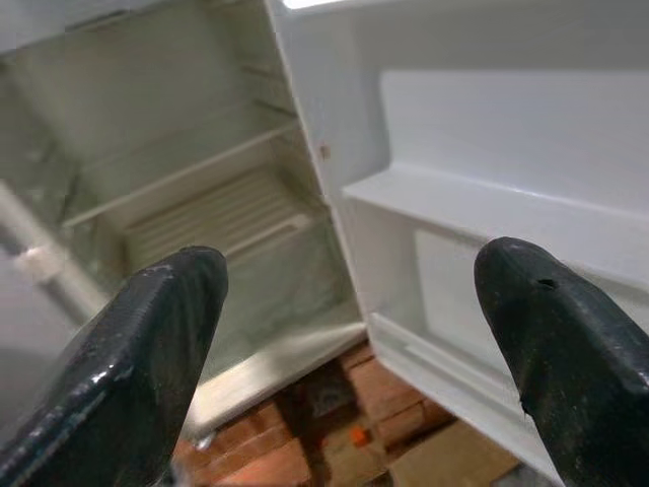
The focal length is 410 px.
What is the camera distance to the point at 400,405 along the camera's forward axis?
72.0 cm

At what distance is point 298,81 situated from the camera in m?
0.395

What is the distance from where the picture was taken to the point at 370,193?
44.7cm

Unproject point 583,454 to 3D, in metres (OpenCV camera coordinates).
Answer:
(0.041, 0.034, 0.067)

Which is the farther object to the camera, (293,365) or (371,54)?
(293,365)

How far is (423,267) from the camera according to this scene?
502 millimetres

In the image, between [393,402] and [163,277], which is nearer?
[163,277]

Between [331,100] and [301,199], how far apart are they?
1.175 feet

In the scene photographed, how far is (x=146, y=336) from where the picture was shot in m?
0.063

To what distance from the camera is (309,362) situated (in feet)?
2.503

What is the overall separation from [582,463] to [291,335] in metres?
0.763

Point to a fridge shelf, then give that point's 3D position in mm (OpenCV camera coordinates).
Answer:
(212, 204), at (-235, -79, 820)

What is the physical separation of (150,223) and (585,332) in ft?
2.793

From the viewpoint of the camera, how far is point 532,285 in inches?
3.06

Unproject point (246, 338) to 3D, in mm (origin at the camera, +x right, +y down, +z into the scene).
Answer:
(-158, 178, 778)

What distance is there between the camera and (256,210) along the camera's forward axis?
0.767 metres
